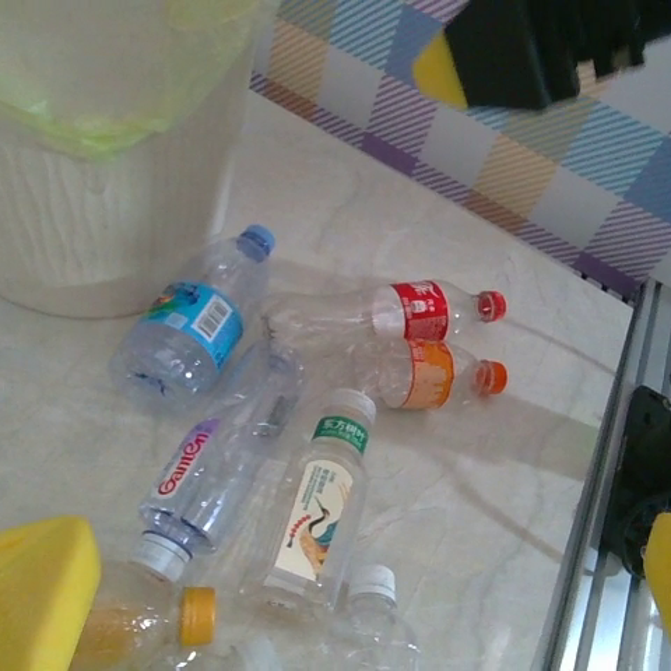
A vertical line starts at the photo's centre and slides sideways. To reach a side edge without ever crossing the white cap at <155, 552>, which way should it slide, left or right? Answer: right
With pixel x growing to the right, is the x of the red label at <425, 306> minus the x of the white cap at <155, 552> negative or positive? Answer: positive
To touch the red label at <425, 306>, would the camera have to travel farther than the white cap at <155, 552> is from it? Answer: yes
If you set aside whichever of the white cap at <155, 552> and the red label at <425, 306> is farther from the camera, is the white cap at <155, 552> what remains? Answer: yes
